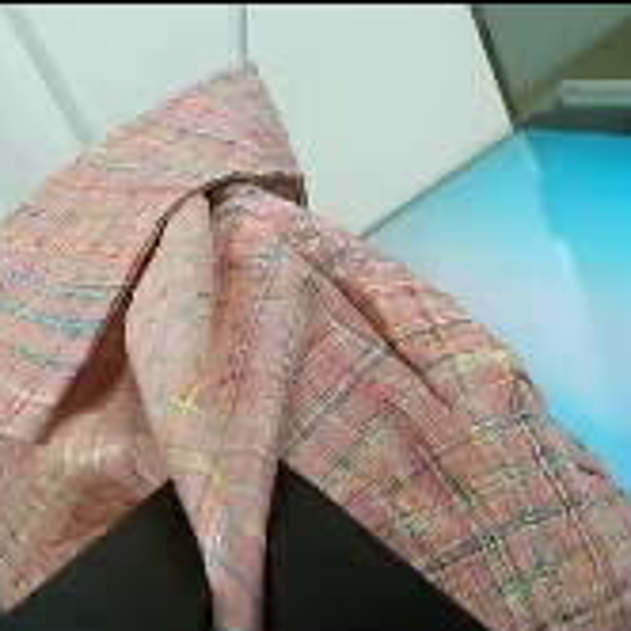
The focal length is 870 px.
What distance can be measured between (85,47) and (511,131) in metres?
0.659

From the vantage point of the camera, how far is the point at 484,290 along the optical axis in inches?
38.47

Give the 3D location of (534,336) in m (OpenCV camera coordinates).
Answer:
(0.207, 0.021, 0.855)

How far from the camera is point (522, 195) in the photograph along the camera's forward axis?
3.801 feet

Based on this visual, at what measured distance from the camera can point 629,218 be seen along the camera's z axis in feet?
3.225

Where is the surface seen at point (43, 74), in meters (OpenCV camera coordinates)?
(-0.336, -0.299, 1.072)

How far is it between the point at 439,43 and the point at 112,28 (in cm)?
48.3

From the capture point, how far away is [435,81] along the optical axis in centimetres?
132.7

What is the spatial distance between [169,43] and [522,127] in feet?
1.868

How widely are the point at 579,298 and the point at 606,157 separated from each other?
13.41 inches

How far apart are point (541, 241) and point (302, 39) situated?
44.1 centimetres

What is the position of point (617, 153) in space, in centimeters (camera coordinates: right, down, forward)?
(37.4, -20.0, 114.5)

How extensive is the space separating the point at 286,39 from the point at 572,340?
61.2 centimetres

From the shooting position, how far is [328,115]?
1266mm

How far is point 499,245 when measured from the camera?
3.479ft

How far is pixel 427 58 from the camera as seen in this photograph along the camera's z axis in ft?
4.301

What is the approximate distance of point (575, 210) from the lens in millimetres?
1055

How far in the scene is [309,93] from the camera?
4.078ft
